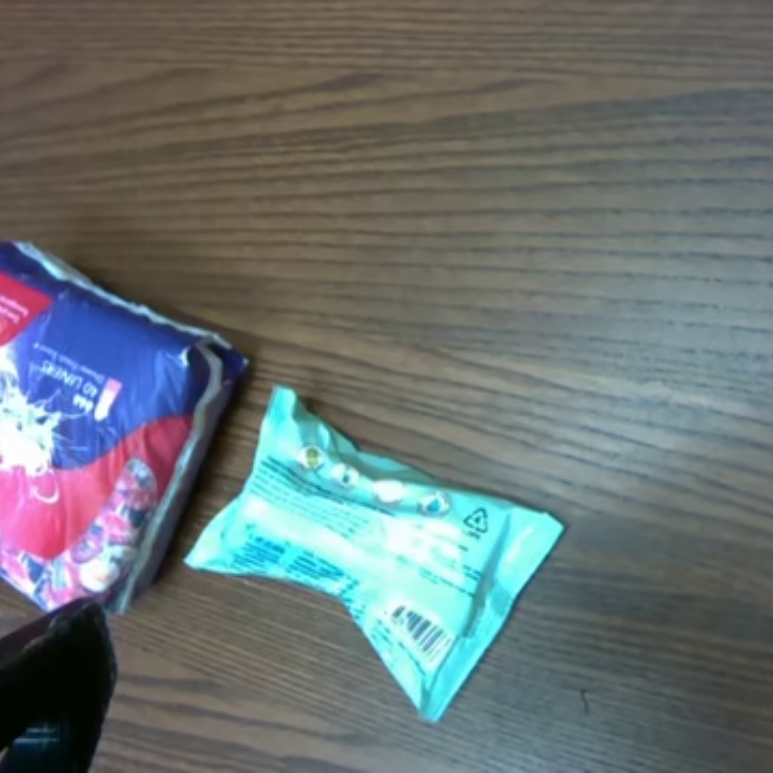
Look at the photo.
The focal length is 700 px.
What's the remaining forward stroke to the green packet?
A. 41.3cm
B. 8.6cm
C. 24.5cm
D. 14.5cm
D. 14.5cm
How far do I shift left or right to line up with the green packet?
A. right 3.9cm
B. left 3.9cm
B. left 3.9cm
